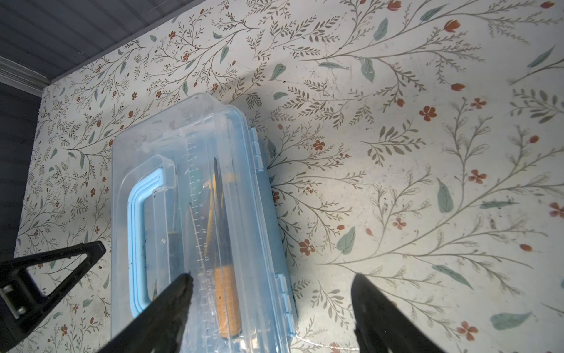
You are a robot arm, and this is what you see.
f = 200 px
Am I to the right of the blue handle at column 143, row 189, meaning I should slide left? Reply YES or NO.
YES
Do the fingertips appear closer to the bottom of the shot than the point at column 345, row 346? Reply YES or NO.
NO
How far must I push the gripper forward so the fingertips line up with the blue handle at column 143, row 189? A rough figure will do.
around 11cm
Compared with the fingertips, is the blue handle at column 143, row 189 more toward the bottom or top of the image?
top
